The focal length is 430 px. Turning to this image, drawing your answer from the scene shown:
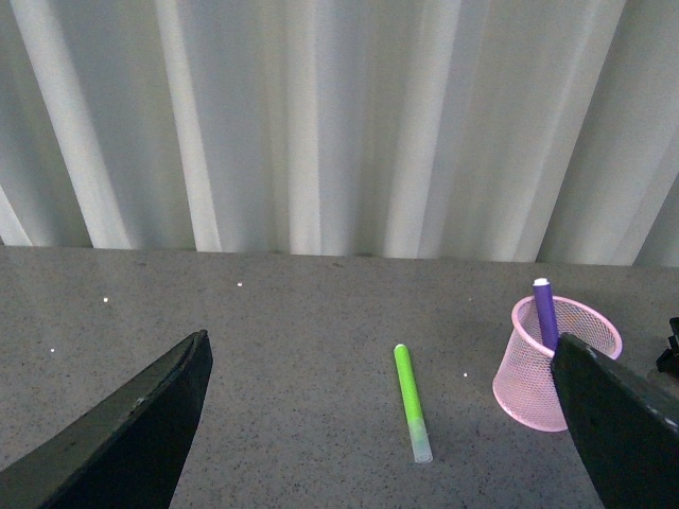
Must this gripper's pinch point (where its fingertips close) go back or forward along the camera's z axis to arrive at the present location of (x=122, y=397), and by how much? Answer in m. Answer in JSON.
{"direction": "back", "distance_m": 0.028}

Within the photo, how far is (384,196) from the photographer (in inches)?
24.64

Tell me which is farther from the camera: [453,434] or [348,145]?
[348,145]

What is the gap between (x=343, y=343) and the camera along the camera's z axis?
48.5cm

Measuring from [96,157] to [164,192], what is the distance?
106 mm

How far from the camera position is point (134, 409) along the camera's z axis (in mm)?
71

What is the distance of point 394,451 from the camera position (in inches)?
14.61

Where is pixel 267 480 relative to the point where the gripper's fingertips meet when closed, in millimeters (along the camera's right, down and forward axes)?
(-67, 158, 241)

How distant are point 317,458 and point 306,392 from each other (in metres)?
0.073

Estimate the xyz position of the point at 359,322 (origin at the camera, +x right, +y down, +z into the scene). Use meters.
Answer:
(0.024, 0.076, 0.518)

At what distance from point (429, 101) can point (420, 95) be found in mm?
12

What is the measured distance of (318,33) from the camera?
1.536 ft

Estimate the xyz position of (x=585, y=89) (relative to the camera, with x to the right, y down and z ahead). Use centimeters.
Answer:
(30.3, -21.1, 51.6)

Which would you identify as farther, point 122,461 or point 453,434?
point 453,434

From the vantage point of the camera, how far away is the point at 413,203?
0.597m

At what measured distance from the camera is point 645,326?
53.8cm

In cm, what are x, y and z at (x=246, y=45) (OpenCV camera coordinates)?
(-11.3, -26.3, 51.3)

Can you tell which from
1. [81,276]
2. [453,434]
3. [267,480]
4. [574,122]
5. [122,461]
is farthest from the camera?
[81,276]

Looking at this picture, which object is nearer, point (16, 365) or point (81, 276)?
point (16, 365)

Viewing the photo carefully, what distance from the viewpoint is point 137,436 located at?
0.228ft

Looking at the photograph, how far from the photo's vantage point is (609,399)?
8.1cm

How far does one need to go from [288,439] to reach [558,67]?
0.518 meters

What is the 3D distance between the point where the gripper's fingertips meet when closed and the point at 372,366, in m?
0.368

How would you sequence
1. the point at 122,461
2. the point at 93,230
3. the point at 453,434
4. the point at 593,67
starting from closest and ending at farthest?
1. the point at 122,461
2. the point at 453,434
3. the point at 593,67
4. the point at 93,230

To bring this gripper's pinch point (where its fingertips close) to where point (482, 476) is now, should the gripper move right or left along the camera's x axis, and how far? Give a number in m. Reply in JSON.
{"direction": "right", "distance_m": 0.112}

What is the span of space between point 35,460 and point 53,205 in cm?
69.8

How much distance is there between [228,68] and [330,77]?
12.7 centimetres
